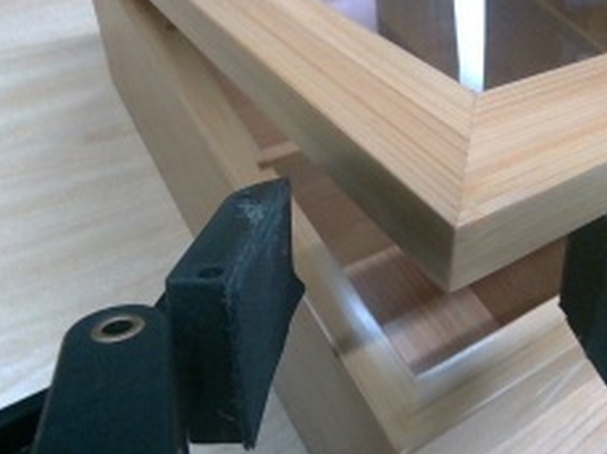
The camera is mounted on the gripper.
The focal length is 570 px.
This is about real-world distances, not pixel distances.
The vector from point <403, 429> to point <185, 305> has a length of 58 mm.
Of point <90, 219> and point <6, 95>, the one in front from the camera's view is point <90, 219>.
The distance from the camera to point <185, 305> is 73 mm.
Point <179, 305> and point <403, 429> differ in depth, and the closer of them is point <179, 305>.
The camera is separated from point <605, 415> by 185 mm.
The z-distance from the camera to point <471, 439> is 136 mm.
